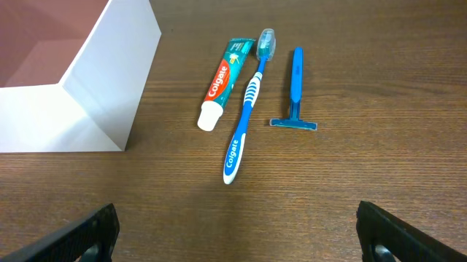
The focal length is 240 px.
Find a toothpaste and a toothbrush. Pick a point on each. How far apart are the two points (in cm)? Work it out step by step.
Toothpaste: pixel (241, 44), depth ≈ 28.7 cm
Toothbrush: pixel (266, 42), depth ≈ 27.0 cm
Difference in the image plane ≈ 2.9 cm
Depth difference = 28.7 - 27.0 = 1.7 cm
Total distance = √(difference in the image plane² + depth difference²) = √(2.9² + 1.7²) = 3.4 cm
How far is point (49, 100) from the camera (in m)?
0.17
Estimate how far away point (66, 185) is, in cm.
21.9
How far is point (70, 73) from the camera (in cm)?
16.0
